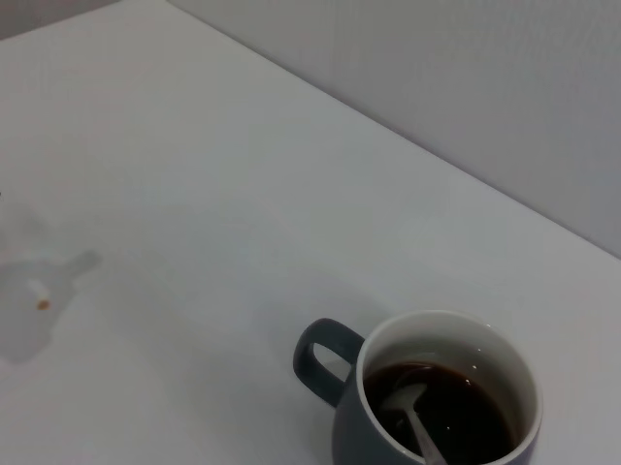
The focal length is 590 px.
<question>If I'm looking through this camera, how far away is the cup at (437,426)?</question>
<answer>Somewhere near 29.4 centimetres.</answer>
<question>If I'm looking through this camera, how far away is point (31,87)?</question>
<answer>Somewhere near 53.3 centimetres.</answer>
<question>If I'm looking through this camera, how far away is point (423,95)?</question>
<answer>Somewhere near 46.8 centimetres.</answer>
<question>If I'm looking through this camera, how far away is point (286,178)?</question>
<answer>Somewhere near 46.4 centimetres.</answer>
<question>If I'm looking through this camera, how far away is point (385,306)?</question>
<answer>Somewhere near 38.1 centimetres.</answer>
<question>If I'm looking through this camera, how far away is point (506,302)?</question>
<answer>Somewhere near 38.8 centimetres.</answer>
